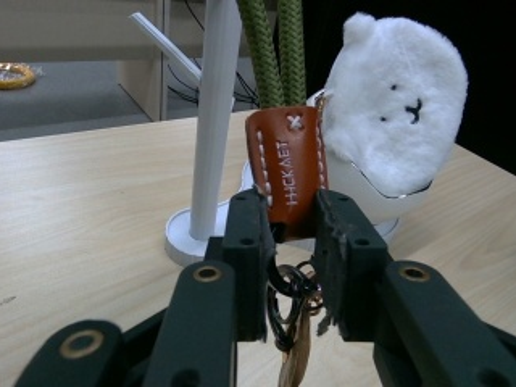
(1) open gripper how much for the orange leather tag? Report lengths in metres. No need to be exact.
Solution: 0.02
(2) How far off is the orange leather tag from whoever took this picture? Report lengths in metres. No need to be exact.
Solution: 0.09
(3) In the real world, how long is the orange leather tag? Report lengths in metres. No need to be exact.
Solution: 0.03
